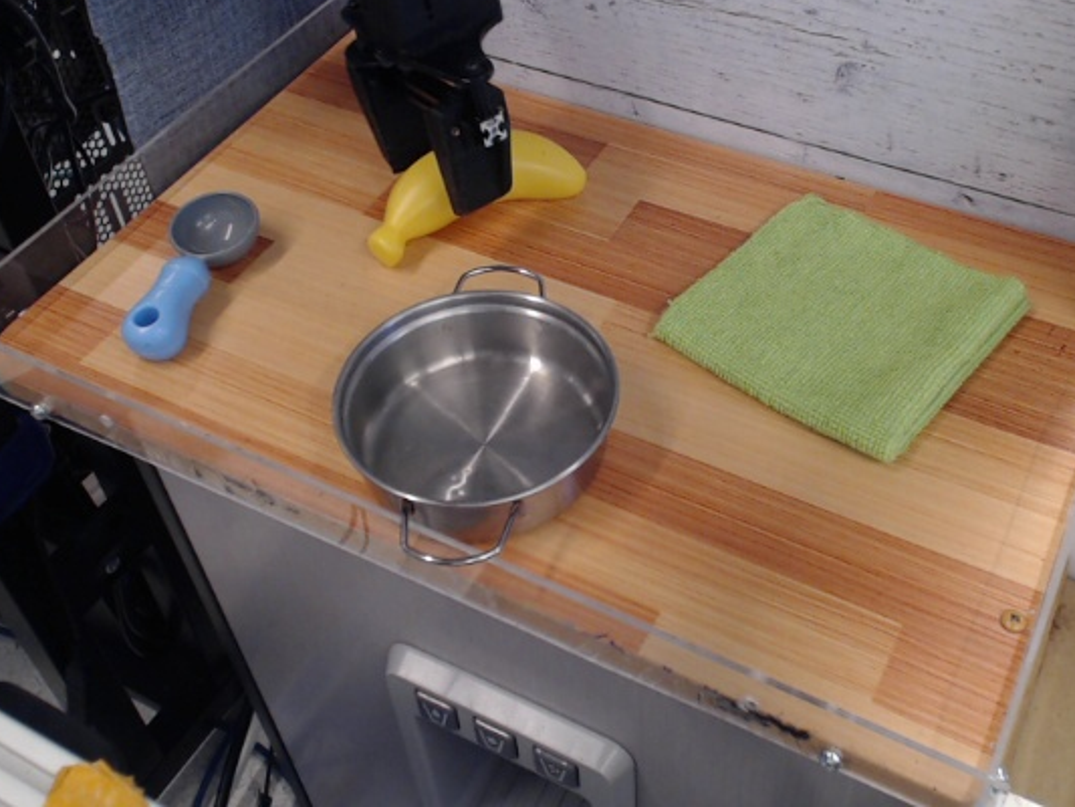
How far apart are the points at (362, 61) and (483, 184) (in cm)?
7.3
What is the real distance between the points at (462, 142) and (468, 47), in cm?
3.5
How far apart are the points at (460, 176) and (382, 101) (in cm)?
6.5
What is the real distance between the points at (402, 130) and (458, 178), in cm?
6.5
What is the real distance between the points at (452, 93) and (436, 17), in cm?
3.1
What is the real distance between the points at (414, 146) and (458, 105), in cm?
8.1
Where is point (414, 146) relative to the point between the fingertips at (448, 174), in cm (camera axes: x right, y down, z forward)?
-1.7, -1.4, 1.5
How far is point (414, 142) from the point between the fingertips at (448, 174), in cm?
2.7
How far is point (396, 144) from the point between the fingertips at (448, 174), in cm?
2.9
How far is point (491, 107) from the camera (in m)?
0.45
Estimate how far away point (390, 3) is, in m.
0.44
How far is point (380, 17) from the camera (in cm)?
45.4
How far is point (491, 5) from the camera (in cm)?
46.9
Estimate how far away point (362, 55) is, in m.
0.50
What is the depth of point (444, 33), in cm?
46.2
